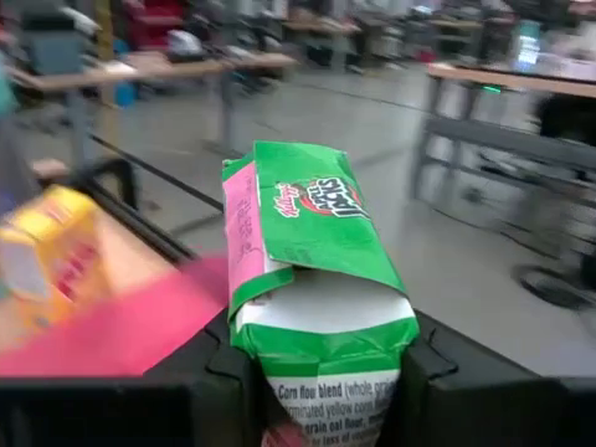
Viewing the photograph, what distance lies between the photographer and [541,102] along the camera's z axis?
2460mm

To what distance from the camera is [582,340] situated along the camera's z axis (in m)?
1.685

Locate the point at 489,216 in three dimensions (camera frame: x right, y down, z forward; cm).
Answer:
(119.6, -4.2, 262.2)

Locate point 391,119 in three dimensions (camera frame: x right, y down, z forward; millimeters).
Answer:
(1029, -1153, 4572)

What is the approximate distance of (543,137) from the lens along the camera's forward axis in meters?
2.254

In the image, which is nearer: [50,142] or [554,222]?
[554,222]

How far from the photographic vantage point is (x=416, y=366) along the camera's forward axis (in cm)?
6.3

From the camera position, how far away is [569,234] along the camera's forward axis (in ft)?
8.014

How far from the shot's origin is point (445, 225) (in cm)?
248.4

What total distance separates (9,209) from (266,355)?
17.81 inches

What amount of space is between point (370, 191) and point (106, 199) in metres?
2.430

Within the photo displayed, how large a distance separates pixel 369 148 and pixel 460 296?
205.4 cm

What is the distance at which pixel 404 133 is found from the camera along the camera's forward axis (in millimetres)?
4157

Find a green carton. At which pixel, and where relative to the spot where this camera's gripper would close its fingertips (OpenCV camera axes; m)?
(318,261), offset (0.003, -0.012, -0.029)

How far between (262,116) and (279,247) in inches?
177.22

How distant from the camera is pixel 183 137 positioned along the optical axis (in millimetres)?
3688

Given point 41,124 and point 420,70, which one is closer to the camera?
point 41,124

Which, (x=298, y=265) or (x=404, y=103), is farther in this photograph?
(x=404, y=103)
